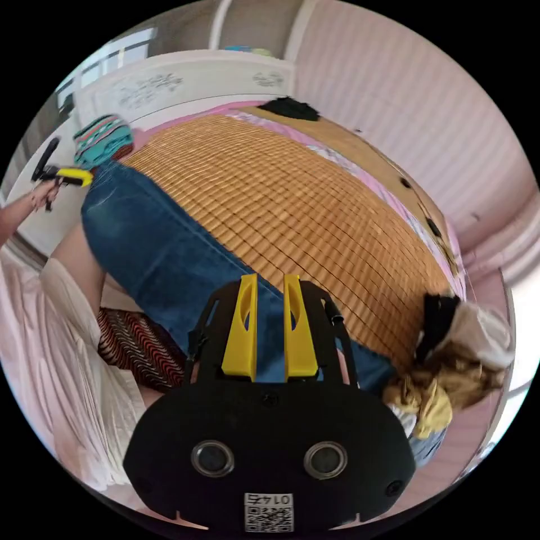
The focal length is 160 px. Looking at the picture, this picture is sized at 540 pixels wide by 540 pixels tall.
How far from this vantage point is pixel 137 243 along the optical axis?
294 mm

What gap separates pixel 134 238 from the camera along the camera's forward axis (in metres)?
0.29

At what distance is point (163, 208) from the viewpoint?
0.34 metres

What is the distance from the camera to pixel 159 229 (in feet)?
1.05

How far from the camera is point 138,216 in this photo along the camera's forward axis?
31.6cm
